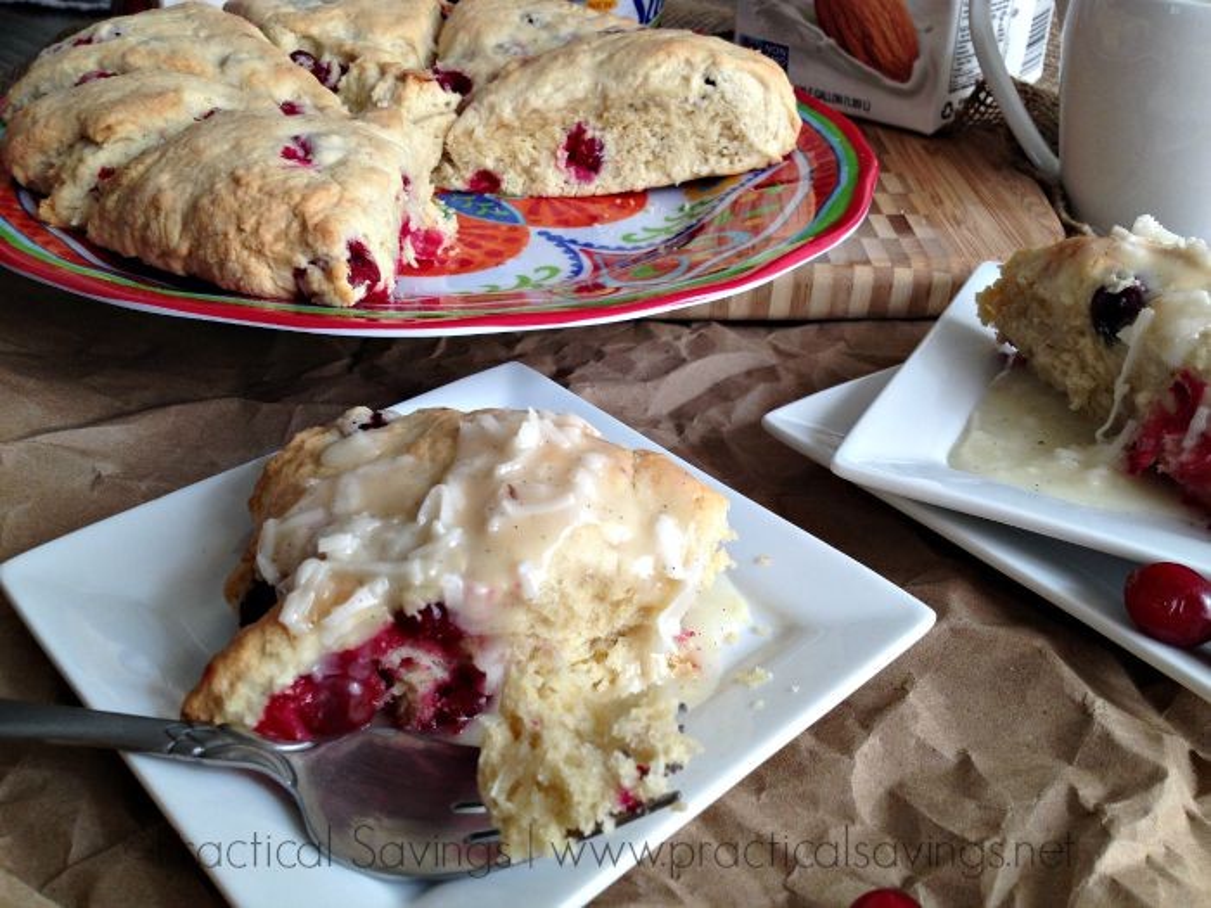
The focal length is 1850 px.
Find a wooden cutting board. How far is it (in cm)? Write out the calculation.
Pixel: (912, 234)
Opposite edges: (663, 317), (1026, 175)
Span in the image = √((1026 − 663)² + (317 − 175)²) = 390 px
True span ≈ 12.0 cm
Depth = focal length × true span ÷ span in the image = 1850 × 12.0 ÷ 390 = 56.9 cm
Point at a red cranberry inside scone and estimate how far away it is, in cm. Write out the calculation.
Pixel: (386, 682)
Opposite edges: (256, 723), (473, 661)
Span in the image = √((473 − 256)² + (723 − 661)²) = 226 px
True span ≈ 4.1 cm
Depth = focal length × true span ÷ span in the image = 1850 × 4.1 ÷ 226 = 33.6 cm
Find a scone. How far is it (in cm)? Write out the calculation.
Pixel: (474, 601)
Opposite edges: (246, 559), (677, 642)
Span in the image = √((677 − 246)² + (642 − 559)²) = 439 px
True span ≈ 8.0 cm
Depth = focal length × true span ÷ span in the image = 1850 × 8.0 ÷ 439 = 33.7 cm
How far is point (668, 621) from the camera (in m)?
0.351
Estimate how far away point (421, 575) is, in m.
0.331
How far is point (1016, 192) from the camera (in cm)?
60.6
